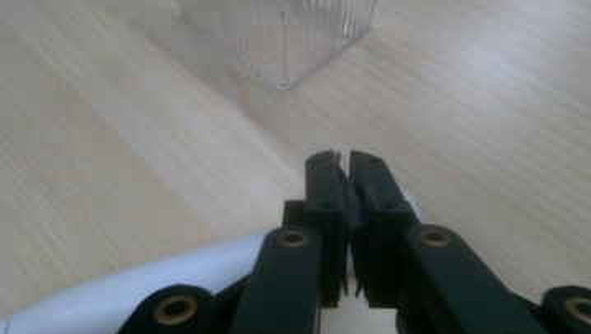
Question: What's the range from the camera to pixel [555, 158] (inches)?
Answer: about 7.0 inches

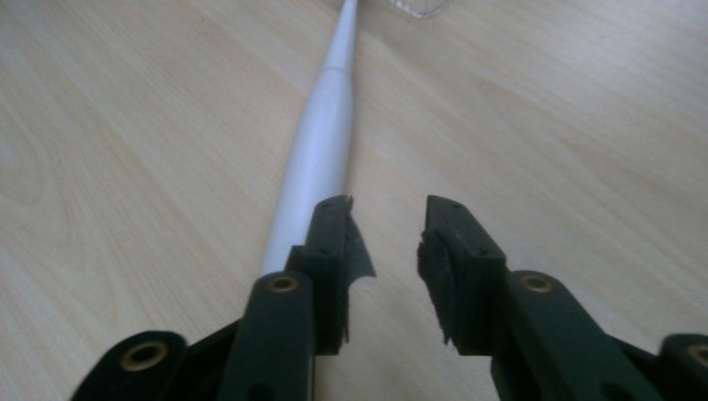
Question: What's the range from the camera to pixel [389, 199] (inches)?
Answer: about 6.2 inches

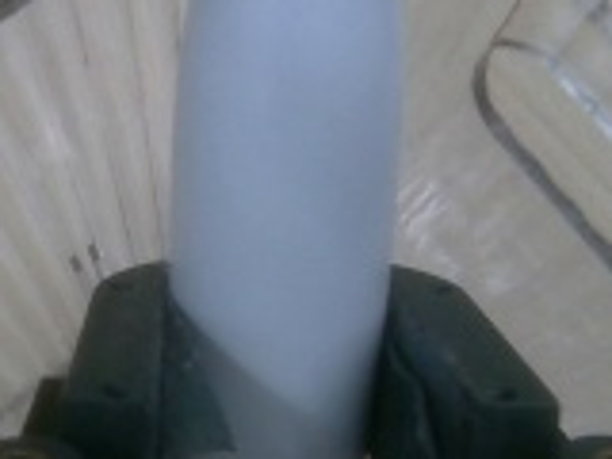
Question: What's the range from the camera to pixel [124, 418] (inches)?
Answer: about 2.7 inches

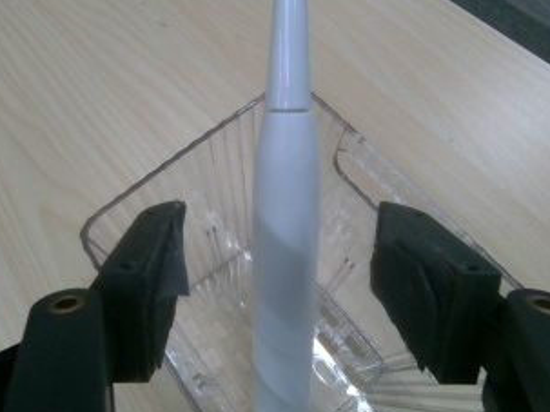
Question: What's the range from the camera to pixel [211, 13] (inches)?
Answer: about 12.5 inches

